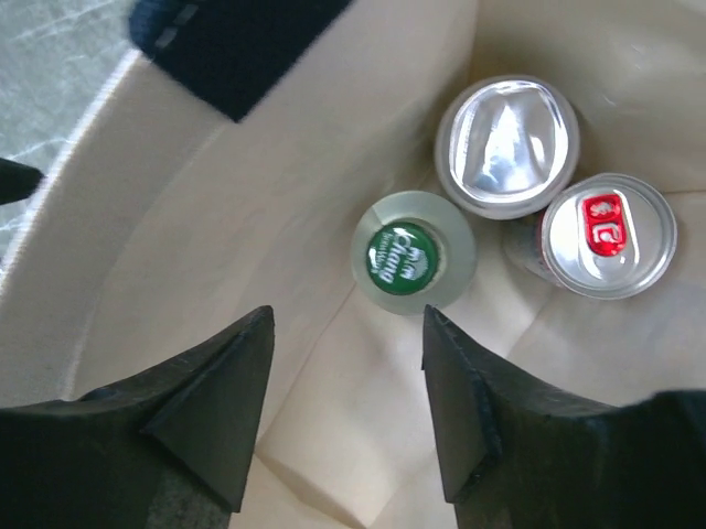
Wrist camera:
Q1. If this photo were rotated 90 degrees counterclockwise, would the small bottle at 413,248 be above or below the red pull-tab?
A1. Below.

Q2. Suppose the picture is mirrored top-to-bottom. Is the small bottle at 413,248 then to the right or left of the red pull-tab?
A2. Left.

